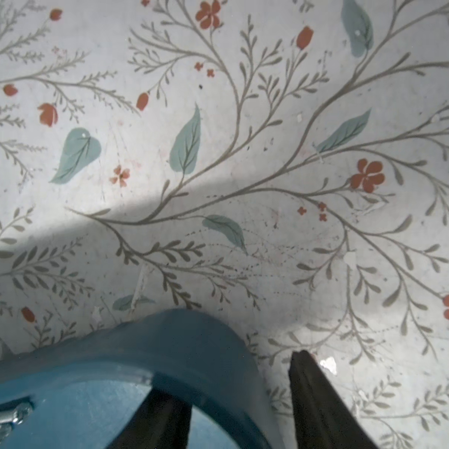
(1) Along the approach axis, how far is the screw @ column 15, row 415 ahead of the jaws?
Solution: 19 mm
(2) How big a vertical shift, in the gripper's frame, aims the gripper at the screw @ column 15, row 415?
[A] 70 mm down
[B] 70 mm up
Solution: A
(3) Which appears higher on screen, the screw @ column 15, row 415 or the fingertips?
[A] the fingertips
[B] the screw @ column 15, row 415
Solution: A
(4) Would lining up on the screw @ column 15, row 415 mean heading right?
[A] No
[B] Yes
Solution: A
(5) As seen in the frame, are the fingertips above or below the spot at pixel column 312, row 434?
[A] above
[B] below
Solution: A
